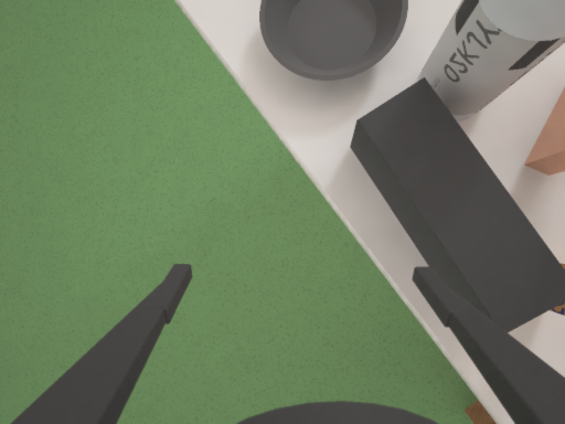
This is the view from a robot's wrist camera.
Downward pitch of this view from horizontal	81°
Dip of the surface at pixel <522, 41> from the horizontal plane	89°
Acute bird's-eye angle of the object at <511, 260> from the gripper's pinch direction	58°
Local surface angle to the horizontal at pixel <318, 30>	0°
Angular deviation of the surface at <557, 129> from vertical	0°
